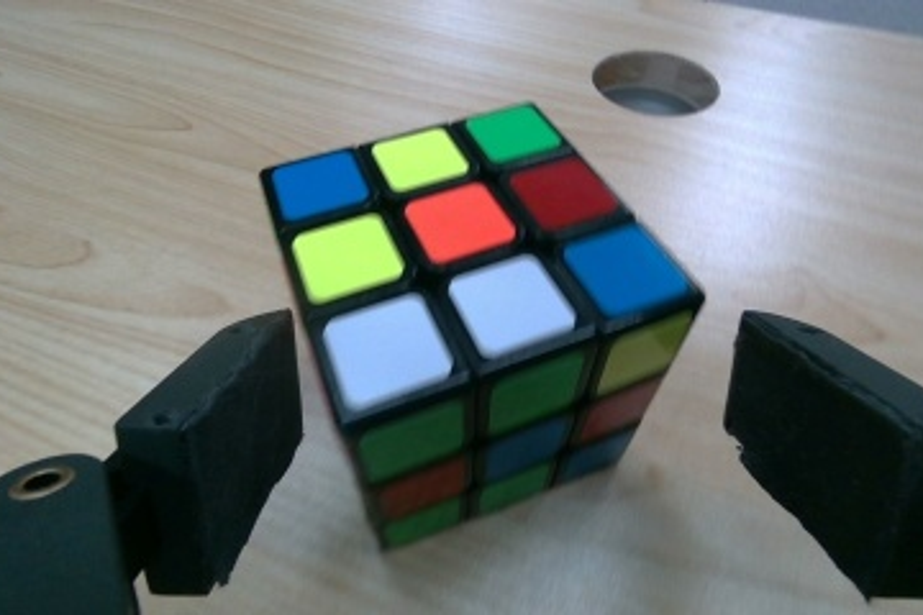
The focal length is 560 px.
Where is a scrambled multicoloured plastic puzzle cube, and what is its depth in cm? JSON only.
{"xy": [483, 319], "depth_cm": 8.0}
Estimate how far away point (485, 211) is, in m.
0.09
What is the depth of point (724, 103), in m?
0.21
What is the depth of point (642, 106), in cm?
21.6
